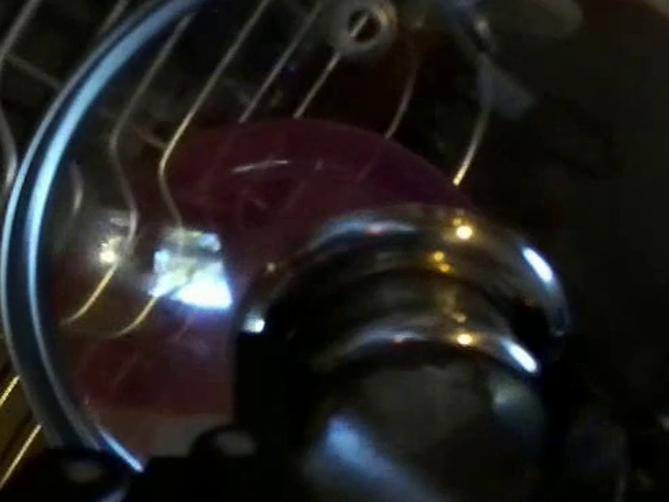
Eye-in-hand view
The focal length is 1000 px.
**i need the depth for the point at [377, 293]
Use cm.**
15.8

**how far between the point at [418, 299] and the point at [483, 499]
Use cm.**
3.3

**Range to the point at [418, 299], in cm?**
15.7

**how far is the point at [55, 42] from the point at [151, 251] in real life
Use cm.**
15.7

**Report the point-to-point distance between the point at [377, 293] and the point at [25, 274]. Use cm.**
6.5

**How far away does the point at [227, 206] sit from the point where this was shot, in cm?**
18.9

